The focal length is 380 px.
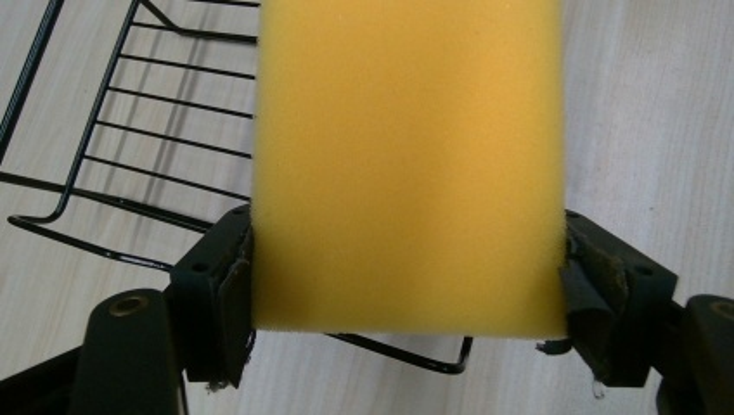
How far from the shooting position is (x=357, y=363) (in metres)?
0.174

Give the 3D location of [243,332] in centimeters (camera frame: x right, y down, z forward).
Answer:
(-2.6, 2.6, 7.7)

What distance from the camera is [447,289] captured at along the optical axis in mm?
79

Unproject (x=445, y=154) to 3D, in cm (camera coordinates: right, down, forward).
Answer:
(1.7, -1.1, 8.1)

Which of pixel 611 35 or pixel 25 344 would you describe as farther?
pixel 25 344

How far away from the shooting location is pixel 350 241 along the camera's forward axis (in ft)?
0.265

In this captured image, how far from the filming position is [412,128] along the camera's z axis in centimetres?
8.2

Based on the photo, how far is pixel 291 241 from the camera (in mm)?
82

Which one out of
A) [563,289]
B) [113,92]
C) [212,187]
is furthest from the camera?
[113,92]

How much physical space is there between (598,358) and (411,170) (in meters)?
0.053

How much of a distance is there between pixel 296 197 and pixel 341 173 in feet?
0.037

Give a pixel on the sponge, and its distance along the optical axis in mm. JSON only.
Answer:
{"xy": [407, 163], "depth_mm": 81}

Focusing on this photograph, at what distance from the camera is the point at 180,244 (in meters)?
0.202

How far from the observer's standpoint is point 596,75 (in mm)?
171

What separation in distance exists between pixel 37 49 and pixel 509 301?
0.206 m

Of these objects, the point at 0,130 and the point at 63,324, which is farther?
the point at 63,324

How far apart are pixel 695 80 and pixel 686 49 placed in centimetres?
1.5

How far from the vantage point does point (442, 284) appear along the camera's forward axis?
0.079 m
